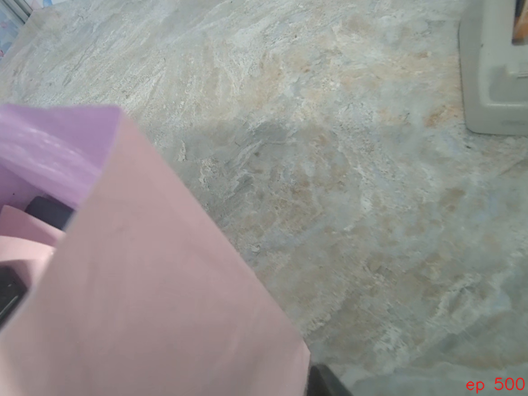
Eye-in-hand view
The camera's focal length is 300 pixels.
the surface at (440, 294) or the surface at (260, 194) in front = the surface at (440, 294)
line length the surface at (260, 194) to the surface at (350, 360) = 5.1 inches
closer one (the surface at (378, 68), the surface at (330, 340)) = the surface at (330, 340)
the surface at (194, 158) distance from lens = 11.7 inches
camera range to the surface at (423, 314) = 7.8 inches
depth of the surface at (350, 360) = 7.6 inches
